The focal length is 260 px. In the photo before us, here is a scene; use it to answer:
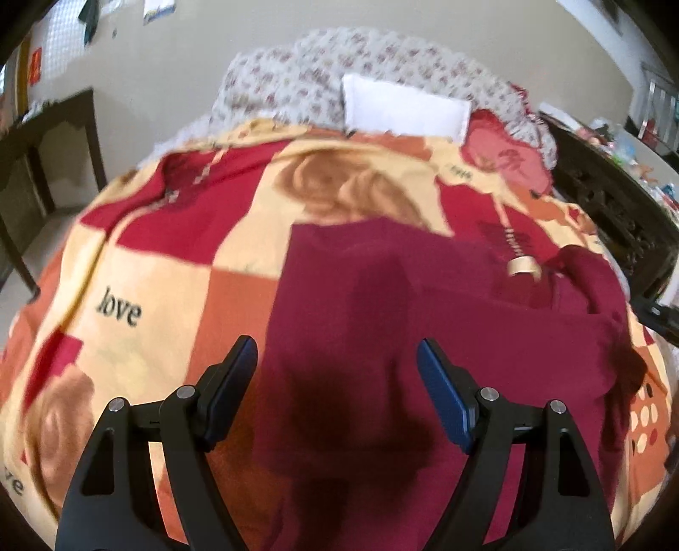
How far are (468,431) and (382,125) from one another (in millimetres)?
745

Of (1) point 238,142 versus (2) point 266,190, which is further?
(1) point 238,142

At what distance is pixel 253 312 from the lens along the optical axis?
0.580 ft

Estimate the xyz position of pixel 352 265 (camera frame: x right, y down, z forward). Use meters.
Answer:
(0.012, -0.007, 0.178)

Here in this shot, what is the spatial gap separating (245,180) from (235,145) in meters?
0.159

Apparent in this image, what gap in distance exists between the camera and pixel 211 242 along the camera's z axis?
0.668ft

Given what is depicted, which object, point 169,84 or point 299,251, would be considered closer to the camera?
point 299,251

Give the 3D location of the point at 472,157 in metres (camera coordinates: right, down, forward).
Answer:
(0.289, -0.251, 0.455)

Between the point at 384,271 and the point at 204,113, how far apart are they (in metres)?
1.218

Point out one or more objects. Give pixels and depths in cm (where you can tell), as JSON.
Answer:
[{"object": "dark red garment", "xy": [416, 348]}, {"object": "dark table", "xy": [62, 116]}, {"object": "floral quilt", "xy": [297, 81], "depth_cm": 62.4}, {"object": "patterned blanket", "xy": [149, 305], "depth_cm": 16.4}]

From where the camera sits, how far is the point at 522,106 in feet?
2.224

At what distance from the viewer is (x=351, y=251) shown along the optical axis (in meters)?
0.184

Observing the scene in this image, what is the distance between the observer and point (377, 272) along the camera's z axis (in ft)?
0.582

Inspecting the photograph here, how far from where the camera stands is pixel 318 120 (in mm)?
662

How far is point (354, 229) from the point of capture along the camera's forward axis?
0.198m

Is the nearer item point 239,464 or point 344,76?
point 239,464

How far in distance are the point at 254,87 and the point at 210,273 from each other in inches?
28.77

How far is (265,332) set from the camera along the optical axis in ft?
0.563
